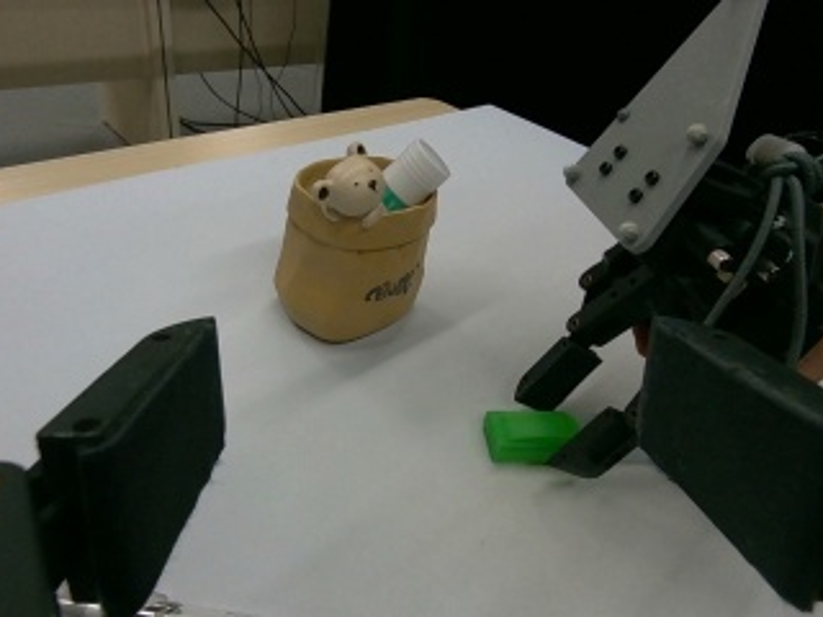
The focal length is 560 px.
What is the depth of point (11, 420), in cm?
23.7
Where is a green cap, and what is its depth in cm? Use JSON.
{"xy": [525, 433], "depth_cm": 25.4}
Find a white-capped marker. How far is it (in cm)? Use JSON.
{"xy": [410, 173], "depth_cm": 28.4}
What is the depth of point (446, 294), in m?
0.356
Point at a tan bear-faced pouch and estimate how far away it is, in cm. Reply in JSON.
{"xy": [351, 258], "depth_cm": 27.1}
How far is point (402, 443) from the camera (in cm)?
25.8
